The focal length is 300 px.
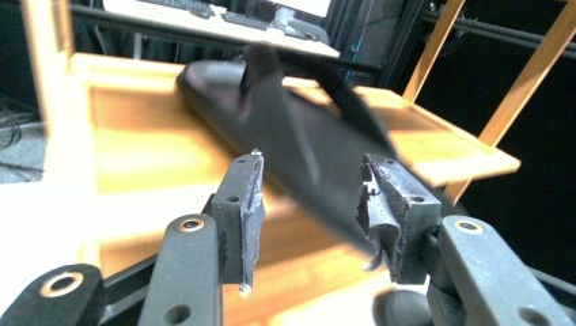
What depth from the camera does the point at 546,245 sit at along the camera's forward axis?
1.03 metres

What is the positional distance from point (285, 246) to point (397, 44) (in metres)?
1.26

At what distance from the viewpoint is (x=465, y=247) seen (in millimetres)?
61

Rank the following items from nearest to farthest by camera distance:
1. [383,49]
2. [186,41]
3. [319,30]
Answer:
[186,41], [383,49], [319,30]

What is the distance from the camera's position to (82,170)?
0.489ft

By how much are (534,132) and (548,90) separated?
145 mm

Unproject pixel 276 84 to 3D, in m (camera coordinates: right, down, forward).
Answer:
(-0.008, -0.054, 0.203)

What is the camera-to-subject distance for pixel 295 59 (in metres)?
0.26

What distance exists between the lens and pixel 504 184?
3.664ft

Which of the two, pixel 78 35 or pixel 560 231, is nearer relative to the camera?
pixel 560 231

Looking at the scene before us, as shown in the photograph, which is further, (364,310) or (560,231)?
(560,231)

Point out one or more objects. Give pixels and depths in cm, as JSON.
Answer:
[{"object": "shelved slipper", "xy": [292, 143], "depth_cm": 17.4}]

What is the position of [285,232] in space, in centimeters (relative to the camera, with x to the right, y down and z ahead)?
(-0.3, 9.9, 41.7)

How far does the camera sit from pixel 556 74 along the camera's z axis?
97.6 cm

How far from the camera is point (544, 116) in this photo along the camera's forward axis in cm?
101.3

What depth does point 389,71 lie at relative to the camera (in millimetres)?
1393

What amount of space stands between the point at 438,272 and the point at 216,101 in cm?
19.0

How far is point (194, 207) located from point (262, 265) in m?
0.23
